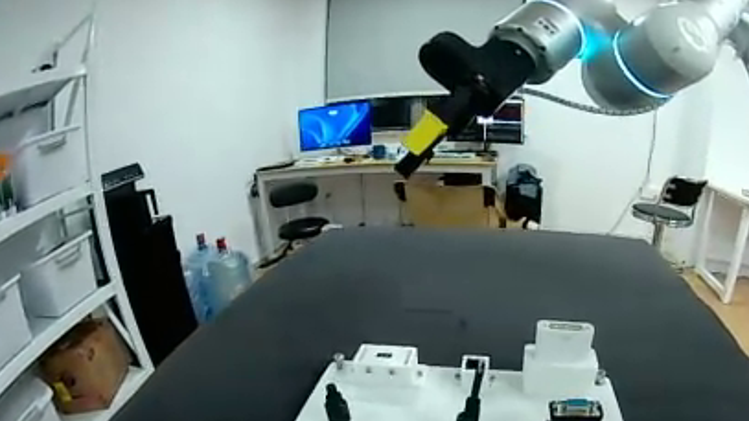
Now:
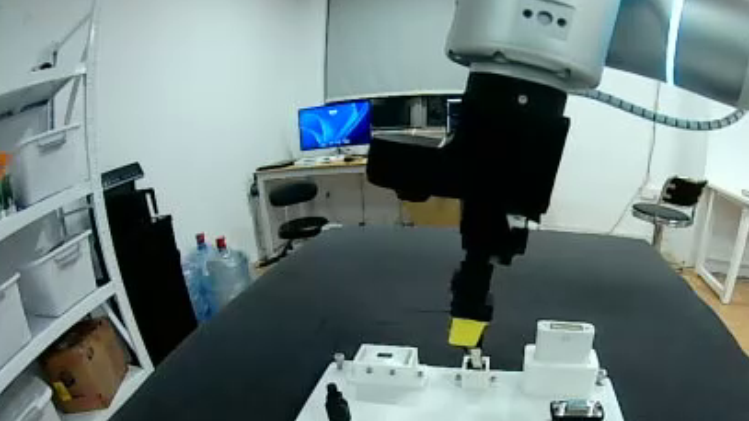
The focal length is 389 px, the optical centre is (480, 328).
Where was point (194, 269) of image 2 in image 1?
[194, 270]
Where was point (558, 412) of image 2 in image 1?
[557, 412]
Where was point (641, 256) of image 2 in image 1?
[641, 256]
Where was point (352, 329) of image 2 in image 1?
[352, 330]
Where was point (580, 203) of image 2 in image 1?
[580, 203]
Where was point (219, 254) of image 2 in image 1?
[220, 255]
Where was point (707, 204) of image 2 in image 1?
[707, 205]
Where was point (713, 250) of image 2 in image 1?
[713, 250]
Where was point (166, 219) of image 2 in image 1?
[166, 220]
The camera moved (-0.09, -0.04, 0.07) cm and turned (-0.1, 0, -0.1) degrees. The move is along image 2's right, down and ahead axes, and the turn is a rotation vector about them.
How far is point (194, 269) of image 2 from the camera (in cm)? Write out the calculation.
Same point in image 1: (194, 270)
Lens distortion: too large to triangulate
Depth by eye ≈ 157.9 cm
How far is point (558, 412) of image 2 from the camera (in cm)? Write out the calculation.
Same point in image 1: (557, 412)
Lens distortion: small
Corrected for the turn = (557, 412) rotated by (0.1, 0, 0.1) degrees = (557, 411)
Disparity in x = 557 - 558 = -1 px, too small to triangulate
Depth by eye ≈ 23.7 cm
